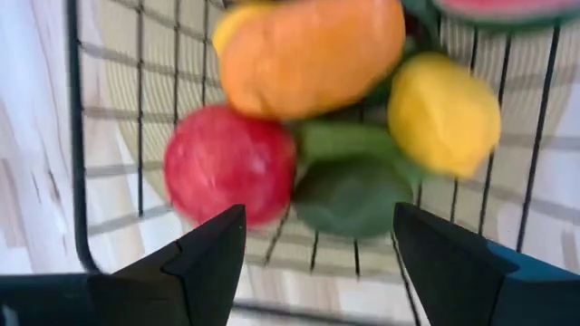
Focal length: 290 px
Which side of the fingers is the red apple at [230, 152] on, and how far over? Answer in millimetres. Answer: 42 millimetres left
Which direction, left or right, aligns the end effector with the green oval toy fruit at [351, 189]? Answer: right
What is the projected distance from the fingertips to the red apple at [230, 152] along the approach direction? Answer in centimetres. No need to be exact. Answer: 5 centimetres
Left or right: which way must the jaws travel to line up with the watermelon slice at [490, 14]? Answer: right
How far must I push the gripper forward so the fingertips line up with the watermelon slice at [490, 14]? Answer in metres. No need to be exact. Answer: 0.05 metres
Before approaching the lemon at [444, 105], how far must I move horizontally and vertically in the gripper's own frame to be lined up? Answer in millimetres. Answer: 66 millimetres right, then 34 millimetres up
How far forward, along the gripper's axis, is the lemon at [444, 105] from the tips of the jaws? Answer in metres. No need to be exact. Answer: 0.05 metres
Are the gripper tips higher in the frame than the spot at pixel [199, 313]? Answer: yes
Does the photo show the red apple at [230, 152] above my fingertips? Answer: yes
